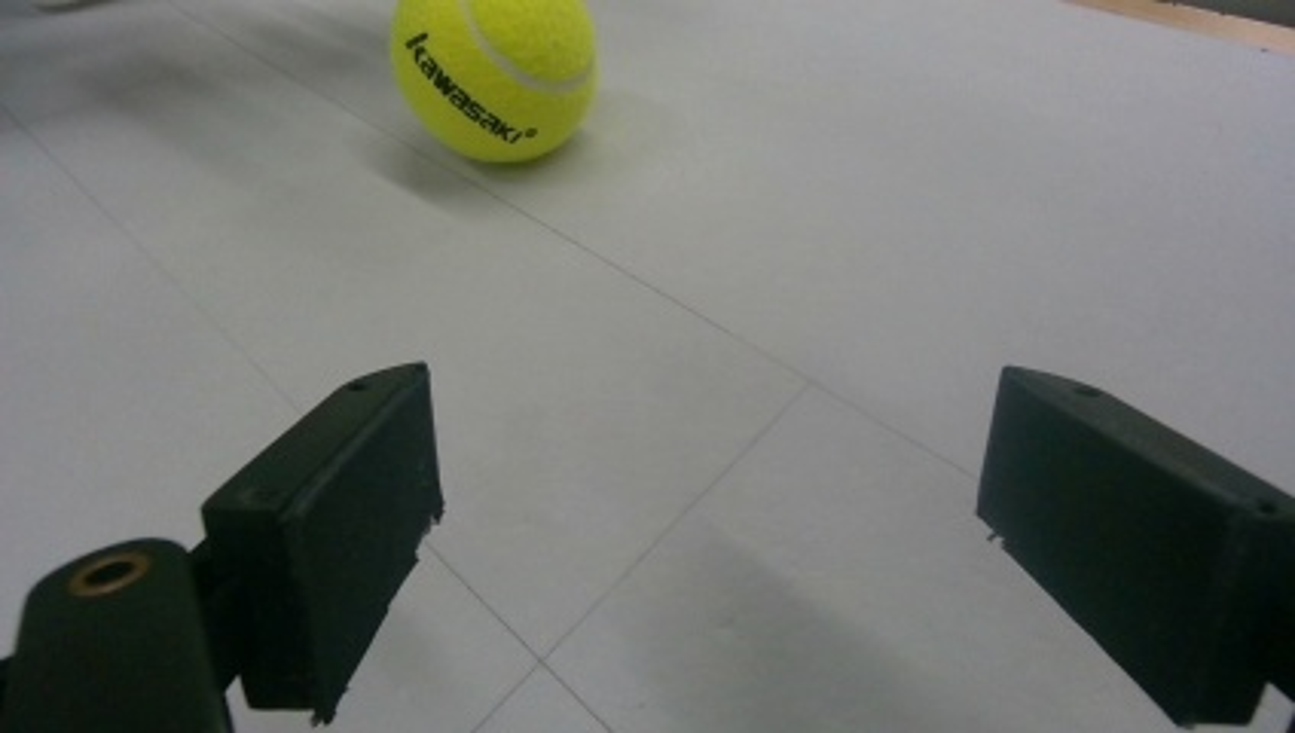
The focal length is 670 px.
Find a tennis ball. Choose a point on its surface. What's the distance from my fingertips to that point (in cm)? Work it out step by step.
Where the fingertips would meet: pixel (698, 404), depth ≈ 11.2 cm
Tennis ball: pixel (493, 56), depth ≈ 19.5 cm
Forward = object depth - fingertip depth = 19.5 - 11.2 = 8.3 cm
Right of the fingertips ≈ -5.4 cm
Down from the fingertips ≈ -9.8 cm
Distance = sqrt(forward^2 + right^2 + down^2) = sqrt(8.3^2 + (-5.4)^2 + (-9.8)^2) = 13.9 cm
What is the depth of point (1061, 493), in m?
0.079
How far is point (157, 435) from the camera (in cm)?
16.2
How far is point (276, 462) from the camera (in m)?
0.068
